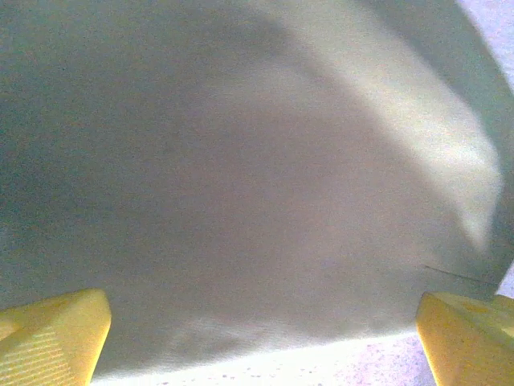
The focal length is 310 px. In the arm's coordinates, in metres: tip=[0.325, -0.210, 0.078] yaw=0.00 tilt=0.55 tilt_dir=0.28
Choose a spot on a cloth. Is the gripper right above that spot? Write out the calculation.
Cloth: pixel (241, 185)
Where the gripper would land: (190, 225)
Gap right in the picture ≈ 0.026 m
Gap up in the picture ≈ 0.017 m
Picture right, in the arm's axes = (cos(yaw), sin(yaw)) = (cos(0.00), sin(0.00)) = (1.000, 0.000)
Picture up, in the arm's axes = (-sin(yaw), cos(yaw)) = (0.000, 1.000)
Move = gap right × picture right + gap up × picture up = 0.026 × (1.000, 0.000) + 0.017 × (0.000, 1.000) = (0.026, 0.017) m
Goal = tip + move = (0.325, -0.210) + (0.026, 0.017) = (0.351, -0.193) m
Length of the move = √(0.026² + 0.017²) = 0.031 m
Lined up (within 0.02 m)? 0.031 ≥ 0.02, so no
